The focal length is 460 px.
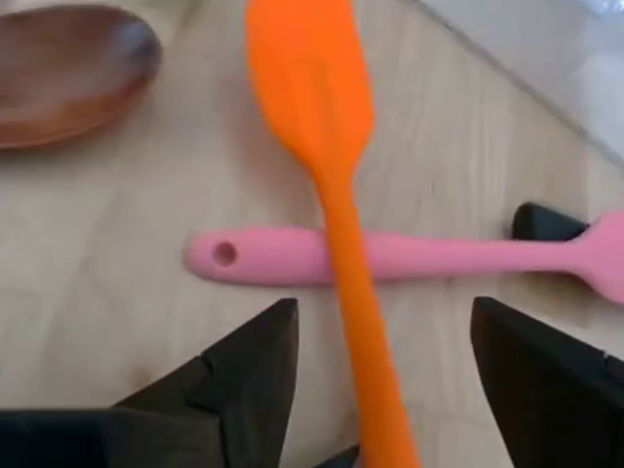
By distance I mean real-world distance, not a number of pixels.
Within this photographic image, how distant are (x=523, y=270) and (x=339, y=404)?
0.086 metres

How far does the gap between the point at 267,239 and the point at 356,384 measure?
0.167 ft

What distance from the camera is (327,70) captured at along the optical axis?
144mm

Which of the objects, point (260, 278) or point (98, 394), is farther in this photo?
point (260, 278)

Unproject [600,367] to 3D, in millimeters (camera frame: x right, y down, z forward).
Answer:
(44, 20, 67)

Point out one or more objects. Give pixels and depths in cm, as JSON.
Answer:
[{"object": "pink spatula", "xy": [452, 252], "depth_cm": 15.7}, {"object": "brown spoon", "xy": [17, 76], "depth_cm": 12.5}]

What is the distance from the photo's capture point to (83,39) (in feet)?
0.435

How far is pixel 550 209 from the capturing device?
18.1cm

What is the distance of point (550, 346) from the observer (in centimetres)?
7.5

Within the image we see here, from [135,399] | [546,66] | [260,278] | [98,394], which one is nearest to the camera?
[135,399]

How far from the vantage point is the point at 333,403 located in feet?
0.460

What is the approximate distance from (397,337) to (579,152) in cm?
14.3

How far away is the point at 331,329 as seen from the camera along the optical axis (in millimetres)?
148

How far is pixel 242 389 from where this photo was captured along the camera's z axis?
2.56 inches

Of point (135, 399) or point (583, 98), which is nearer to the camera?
point (135, 399)

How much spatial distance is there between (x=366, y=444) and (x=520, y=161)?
0.465 ft

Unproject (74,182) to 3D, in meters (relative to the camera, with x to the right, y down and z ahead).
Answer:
(-0.068, -0.015, 0.135)

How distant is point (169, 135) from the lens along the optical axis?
0.149m
